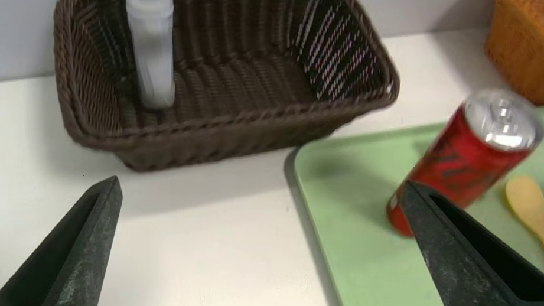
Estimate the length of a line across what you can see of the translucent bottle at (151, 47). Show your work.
Physical size: about 3.4 cm
Edges: (134, 47), (172, 47)
Apparent size = 172 - 134 = 38 px
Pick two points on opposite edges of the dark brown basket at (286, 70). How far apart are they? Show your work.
Physical size: about 29.8 cm
Edges: (56, 78), (397, 78)
Apparent size = 397 - 56 = 341 px
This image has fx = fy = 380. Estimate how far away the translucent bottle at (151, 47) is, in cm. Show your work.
Depth = focal length * physical size / apparent size = 380 * 3.4 / 38 = 34.0 cm
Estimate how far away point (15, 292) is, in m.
0.078
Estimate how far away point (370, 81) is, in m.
0.364
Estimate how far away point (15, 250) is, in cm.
35.2
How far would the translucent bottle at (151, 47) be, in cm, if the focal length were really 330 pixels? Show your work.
Depth = focal length * physical size / apparent size = 330 * 3.4 / 38 = 29.5 cm
